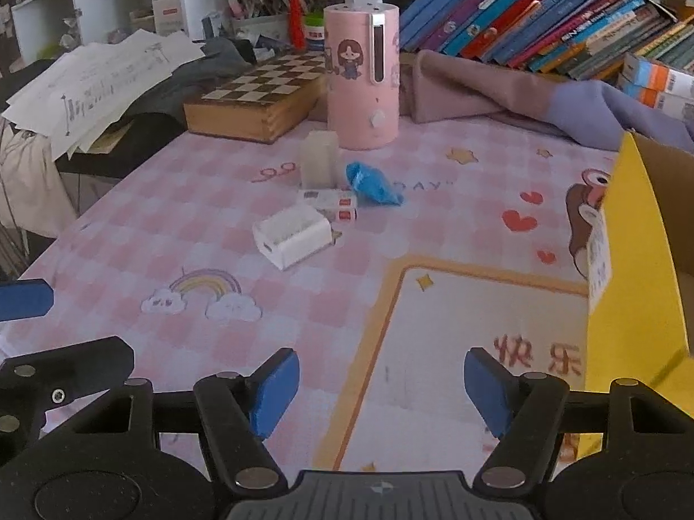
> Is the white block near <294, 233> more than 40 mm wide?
Yes.
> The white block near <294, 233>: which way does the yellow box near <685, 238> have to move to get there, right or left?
left
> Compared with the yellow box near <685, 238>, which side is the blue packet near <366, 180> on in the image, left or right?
left
